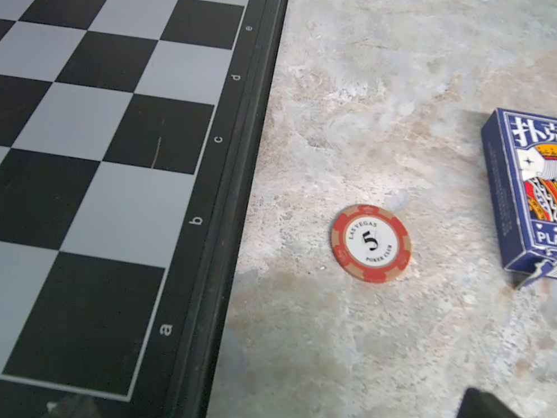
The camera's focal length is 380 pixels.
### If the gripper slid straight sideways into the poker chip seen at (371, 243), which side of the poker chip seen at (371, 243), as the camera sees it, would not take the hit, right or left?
right

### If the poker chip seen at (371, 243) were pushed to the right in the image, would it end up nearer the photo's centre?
no

